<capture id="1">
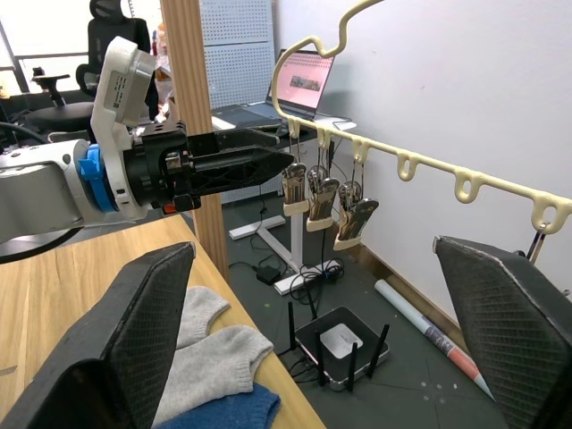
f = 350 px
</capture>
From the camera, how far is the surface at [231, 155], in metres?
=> approximately 0.238 metres
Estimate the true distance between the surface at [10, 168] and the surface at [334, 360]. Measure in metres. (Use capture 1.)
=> approximately 0.940 metres
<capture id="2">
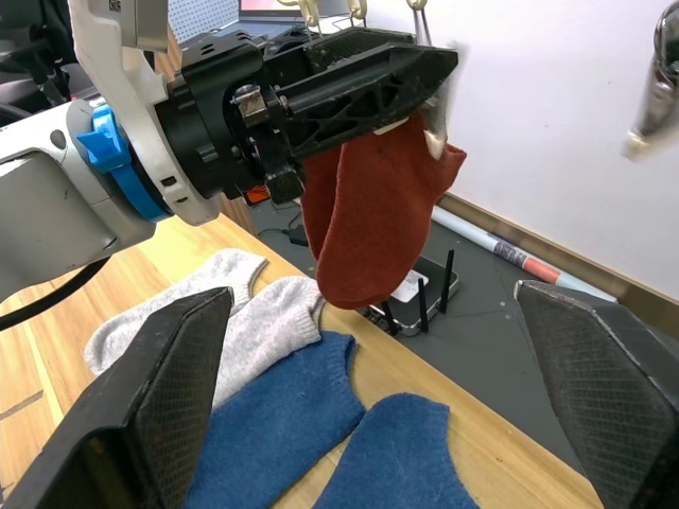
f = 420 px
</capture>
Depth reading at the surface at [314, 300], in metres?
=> approximately 0.364 metres
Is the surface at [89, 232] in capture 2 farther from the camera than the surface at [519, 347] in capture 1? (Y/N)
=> Y
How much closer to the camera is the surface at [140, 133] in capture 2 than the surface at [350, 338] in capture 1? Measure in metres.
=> 0.909 metres
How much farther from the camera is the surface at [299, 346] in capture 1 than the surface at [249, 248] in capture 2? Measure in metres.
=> 0.579 metres
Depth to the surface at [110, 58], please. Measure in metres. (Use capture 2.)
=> approximately 0.127 metres
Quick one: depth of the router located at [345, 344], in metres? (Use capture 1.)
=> approximately 1.029 metres
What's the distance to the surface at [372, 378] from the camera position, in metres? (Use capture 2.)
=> approximately 0.311 metres
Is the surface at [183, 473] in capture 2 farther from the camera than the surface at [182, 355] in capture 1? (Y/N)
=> N
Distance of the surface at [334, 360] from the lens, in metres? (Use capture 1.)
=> approximately 0.985 metres
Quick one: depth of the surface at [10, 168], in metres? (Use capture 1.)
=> approximately 0.220 metres
